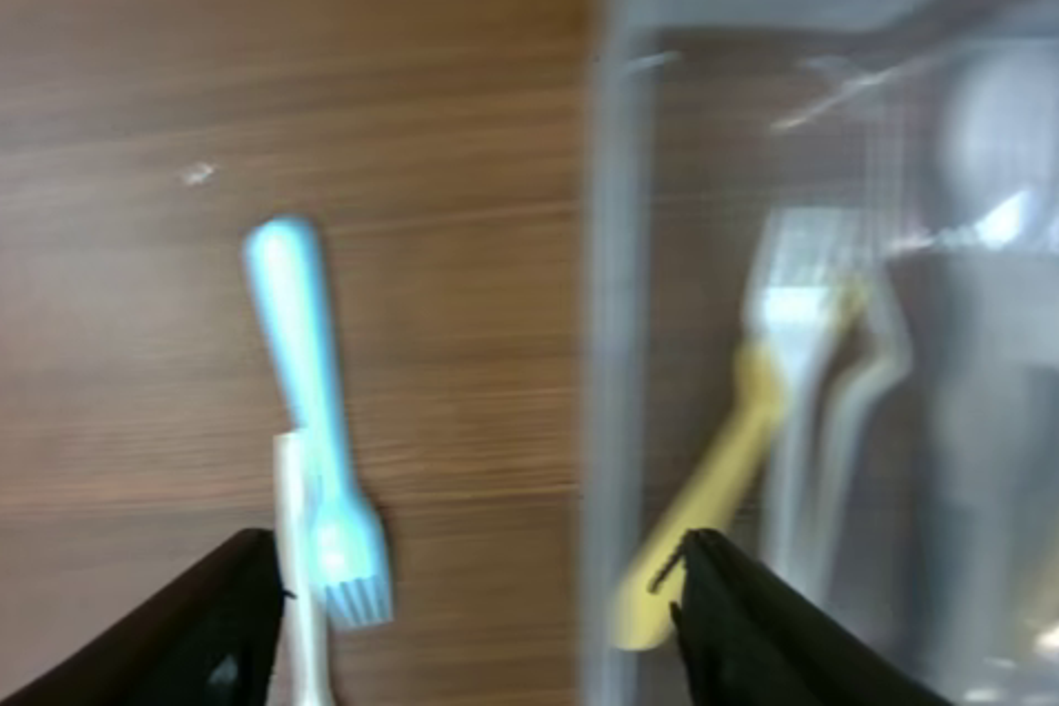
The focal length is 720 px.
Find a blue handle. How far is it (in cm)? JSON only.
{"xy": [280, 243], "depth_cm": 26.4}
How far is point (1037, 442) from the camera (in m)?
0.278
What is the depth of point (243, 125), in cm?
26.9
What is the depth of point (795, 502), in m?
0.277
